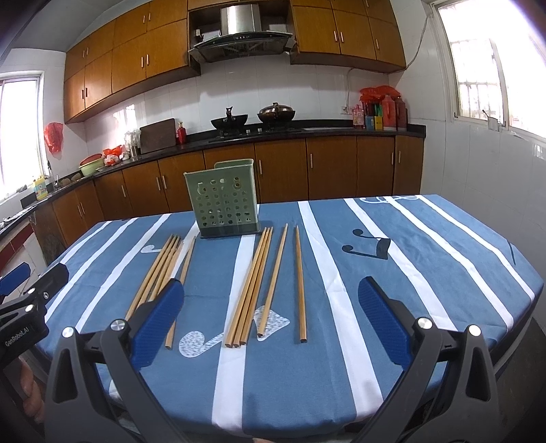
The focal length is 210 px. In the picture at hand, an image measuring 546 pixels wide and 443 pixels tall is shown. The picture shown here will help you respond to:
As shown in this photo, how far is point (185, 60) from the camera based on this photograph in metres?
1.22

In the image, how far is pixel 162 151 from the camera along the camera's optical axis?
151.0 centimetres

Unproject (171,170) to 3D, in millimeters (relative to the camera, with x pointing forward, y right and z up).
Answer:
(1430, -759, 392)

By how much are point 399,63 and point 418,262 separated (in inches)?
83.62

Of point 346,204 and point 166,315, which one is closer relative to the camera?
point 166,315

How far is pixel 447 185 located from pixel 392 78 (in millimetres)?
1317

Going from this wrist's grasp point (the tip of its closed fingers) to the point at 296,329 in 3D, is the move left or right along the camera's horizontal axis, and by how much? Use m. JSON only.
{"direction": "right", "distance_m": 0.026}

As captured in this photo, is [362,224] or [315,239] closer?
[315,239]

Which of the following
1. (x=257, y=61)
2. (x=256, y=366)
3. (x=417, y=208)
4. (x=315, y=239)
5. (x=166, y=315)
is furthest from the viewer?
(x=257, y=61)

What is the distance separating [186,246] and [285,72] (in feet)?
6.46

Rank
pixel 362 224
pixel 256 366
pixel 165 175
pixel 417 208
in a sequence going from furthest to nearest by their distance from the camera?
pixel 165 175 → pixel 417 208 → pixel 362 224 → pixel 256 366

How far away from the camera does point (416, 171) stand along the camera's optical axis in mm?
1572

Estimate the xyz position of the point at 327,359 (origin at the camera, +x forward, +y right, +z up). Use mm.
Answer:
(176, 57, -140)

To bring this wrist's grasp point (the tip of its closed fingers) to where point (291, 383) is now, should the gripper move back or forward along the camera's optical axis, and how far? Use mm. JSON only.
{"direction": "forward", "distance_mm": 27}

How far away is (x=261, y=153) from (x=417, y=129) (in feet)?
4.91

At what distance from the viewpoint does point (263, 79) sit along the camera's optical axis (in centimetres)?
166.6

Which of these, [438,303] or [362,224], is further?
[362,224]

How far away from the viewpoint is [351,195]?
1.64 metres

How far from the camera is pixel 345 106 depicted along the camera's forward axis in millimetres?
1811

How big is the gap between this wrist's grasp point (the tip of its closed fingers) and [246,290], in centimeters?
16.0

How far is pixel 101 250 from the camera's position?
0.40 meters

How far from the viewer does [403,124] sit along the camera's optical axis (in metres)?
1.58

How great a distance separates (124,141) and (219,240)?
7.284 feet

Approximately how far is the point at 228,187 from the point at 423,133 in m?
1.95

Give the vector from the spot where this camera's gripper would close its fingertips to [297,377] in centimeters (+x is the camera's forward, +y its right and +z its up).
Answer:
(3.2, 2.3, -11.4)

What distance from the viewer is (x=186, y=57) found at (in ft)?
3.96

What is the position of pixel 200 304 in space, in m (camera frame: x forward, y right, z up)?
(0.258, -0.096, -0.112)
